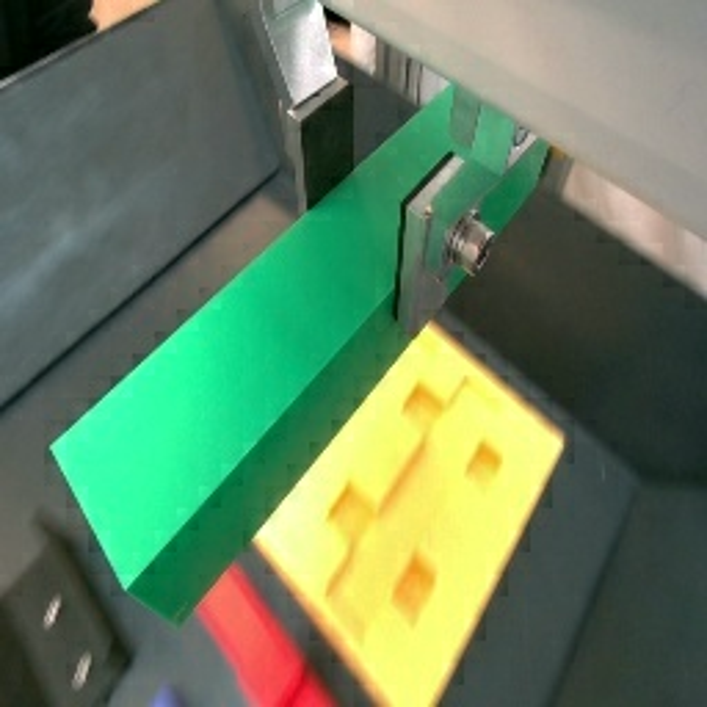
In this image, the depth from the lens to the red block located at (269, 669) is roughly 29.8 cm.
